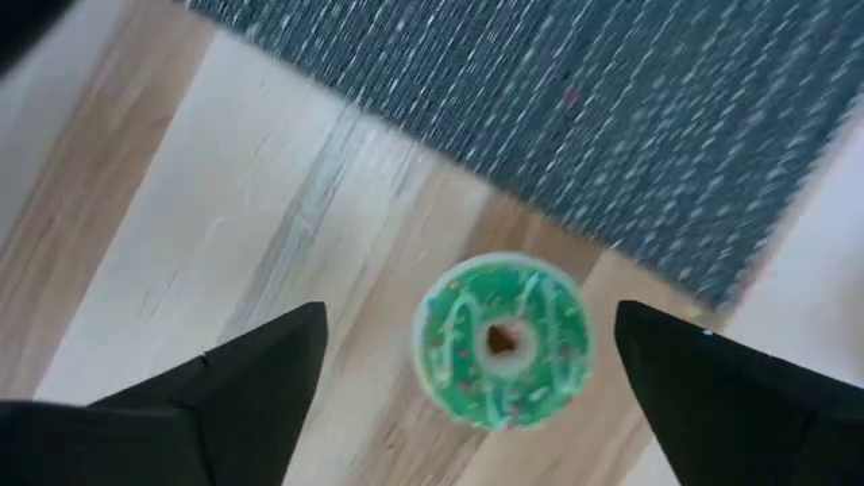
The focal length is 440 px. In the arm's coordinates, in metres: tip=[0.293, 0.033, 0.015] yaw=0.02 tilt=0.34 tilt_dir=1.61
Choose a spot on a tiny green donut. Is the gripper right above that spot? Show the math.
Tiny green donut: pixel (500, 389)
Spot straight below the gripper: (475, 323)
Gap right in the image: about 0.007 m
Gap up in the image: about -0.017 m
Image right, in the arm's axes = (cos(yaw), sin(yaw)) = (cos(0.02), sin(0.02)) = (1.000, 0.020)
Image up, in the arm's axes = (-sin(yaw), cos(yaw)) = (-0.020, 1.000)
Move = gap right * image right + gap up * image up = 0.007 * (1.000, 0.020) + (-0.017) * (-0.020, 1.000) = (0.007, -0.017) m
Target = tip + move = (0.293, 0.033) + (0.007, -0.017) = (0.300, 0.016) m
Distance to move = sqrt(0.007^2 + (-0.017)^2) = 0.018 m
Lined up (within 0.02 m)? 0.018 < 0.02, so yes
